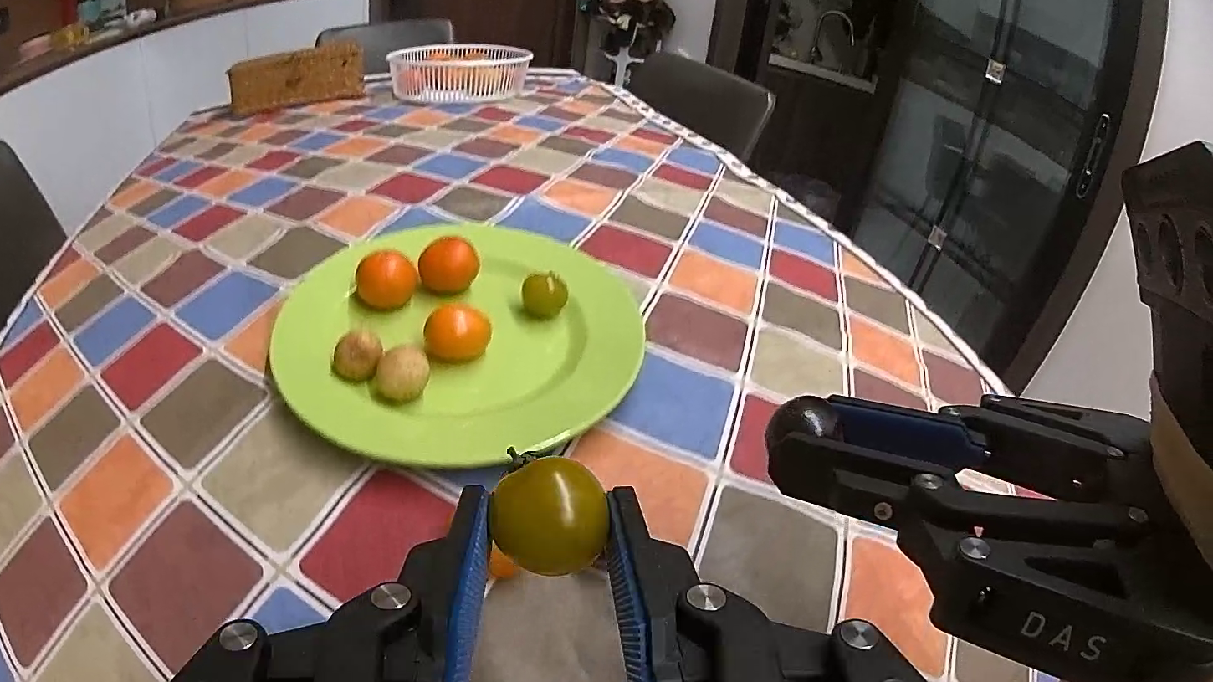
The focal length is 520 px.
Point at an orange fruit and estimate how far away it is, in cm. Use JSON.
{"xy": [458, 332], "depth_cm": 27.3}
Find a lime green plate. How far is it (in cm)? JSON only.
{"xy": [545, 381], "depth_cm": 28.2}
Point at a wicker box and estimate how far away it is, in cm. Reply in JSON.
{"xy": [290, 79], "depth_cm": 72.1}
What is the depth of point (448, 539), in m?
0.101
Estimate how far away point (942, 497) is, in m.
0.088
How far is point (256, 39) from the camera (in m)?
1.345
